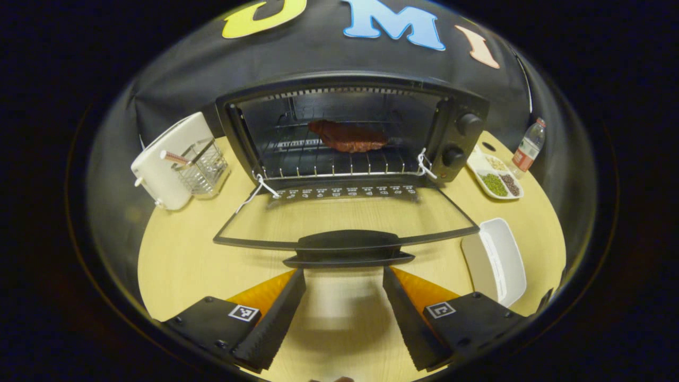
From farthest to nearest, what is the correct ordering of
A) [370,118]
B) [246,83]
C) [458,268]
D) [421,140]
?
[370,118] → [421,140] → [458,268] → [246,83]

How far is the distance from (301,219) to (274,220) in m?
0.042

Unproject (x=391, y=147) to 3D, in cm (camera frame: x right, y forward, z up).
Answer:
(9.9, 30.5, 10.6)

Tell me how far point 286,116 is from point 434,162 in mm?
337

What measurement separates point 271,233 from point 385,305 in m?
0.184

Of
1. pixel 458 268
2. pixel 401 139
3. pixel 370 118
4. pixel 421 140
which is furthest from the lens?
pixel 370 118

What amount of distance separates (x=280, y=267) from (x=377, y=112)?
447 millimetres

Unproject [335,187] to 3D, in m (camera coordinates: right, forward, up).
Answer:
(-0.007, 0.262, 0.014)

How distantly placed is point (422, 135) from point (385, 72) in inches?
5.10

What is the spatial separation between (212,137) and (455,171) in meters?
0.485

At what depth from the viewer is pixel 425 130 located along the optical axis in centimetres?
21.3

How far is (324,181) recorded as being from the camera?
0.267 meters

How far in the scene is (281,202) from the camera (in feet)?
0.851

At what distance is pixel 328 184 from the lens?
26.5 centimetres

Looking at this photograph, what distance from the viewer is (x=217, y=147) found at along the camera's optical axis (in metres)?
0.290

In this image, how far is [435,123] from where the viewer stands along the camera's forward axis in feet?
0.614

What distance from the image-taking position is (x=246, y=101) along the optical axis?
0.153m

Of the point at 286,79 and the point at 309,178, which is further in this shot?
the point at 309,178

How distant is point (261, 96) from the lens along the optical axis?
5.83 inches

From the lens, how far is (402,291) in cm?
9.5

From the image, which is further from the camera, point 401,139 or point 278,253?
point 401,139

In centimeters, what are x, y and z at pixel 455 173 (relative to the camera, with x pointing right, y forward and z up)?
(20.3, 24.8, 4.3)

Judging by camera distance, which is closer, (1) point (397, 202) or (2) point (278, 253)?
(2) point (278, 253)
